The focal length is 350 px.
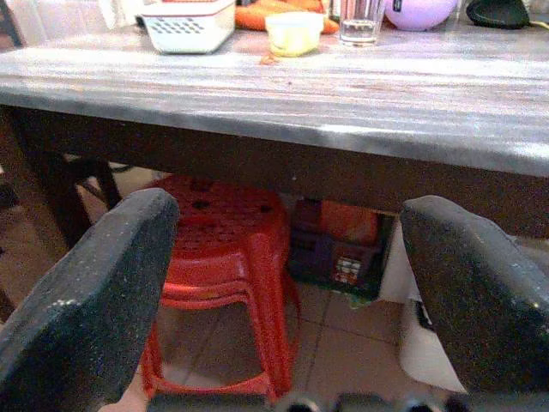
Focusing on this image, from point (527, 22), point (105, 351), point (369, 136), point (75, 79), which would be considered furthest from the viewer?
point (527, 22)

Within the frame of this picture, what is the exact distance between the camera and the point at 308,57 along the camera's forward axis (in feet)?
1.528

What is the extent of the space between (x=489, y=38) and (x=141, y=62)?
546 mm

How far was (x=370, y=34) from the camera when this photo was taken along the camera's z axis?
1.734 ft

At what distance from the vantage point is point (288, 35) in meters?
0.458

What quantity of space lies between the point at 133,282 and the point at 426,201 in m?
0.078

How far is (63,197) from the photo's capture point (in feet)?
1.833

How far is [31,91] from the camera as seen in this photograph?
0.373 metres

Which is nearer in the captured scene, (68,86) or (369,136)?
(369,136)

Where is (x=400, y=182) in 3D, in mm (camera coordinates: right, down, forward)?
(108, -17, 303)

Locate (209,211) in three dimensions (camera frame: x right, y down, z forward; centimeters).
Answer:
(-11.6, 1.6, 61.4)

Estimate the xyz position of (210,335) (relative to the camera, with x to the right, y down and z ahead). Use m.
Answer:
(-0.171, 0.349, 0.916)

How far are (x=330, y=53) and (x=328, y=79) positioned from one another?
133 mm

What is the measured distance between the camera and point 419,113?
0.291 meters

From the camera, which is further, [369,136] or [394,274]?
[394,274]

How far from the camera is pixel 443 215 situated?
83 mm

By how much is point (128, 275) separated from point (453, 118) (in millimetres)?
286

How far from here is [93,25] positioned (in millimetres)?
1075

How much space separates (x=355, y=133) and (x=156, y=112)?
18.1 centimetres

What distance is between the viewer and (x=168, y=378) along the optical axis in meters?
0.826

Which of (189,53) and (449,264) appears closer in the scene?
(449,264)

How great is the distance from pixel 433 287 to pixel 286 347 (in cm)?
66.7

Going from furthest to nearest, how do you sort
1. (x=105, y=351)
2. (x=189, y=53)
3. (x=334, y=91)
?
(x=189, y=53) > (x=334, y=91) > (x=105, y=351)
